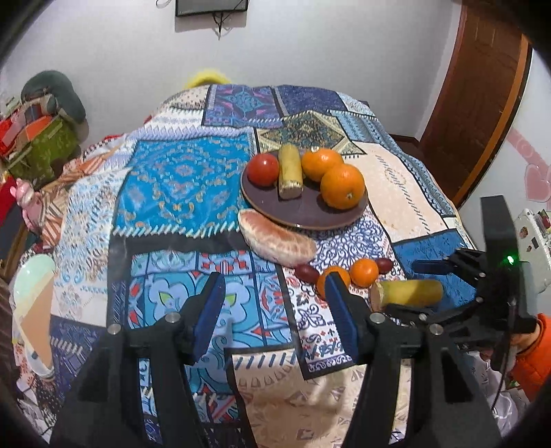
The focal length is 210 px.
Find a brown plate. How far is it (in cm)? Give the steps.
Location: (305, 212)
Edges: (243, 194), (363, 212)
Size in pixels = √((363 - 243)² + (212 - 194)²) = 121 px
True size ≈ 16.7 cm
Distance from the camera = focal length · true size / size in pixels = 210 · 16.7 / 121 = 29.0 cm
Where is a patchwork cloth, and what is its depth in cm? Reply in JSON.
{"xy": [154, 203], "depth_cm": 26.0}
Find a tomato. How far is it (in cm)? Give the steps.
Location: (262, 168)
Edges: (246, 170), (279, 170)
Size in pixels = 279 - 246 = 33 px
True size ≈ 4.8 cm
Distance from the camera = focal length · true size / size in pixels = 210 · 4.8 / 33 = 30.5 cm
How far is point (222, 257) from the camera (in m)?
0.240
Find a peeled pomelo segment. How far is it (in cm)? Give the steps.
Location: (274, 243)
Edges: (239, 224), (310, 260)
Size in pixels = √((310 - 239)² + (260 - 224)²) = 80 px
True size ≈ 9.3 cm
Distance from the camera = focal length · true size / size in pixels = 210 · 9.3 / 80 = 24.4 cm
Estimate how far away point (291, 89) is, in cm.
59.9
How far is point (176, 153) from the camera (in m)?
0.345
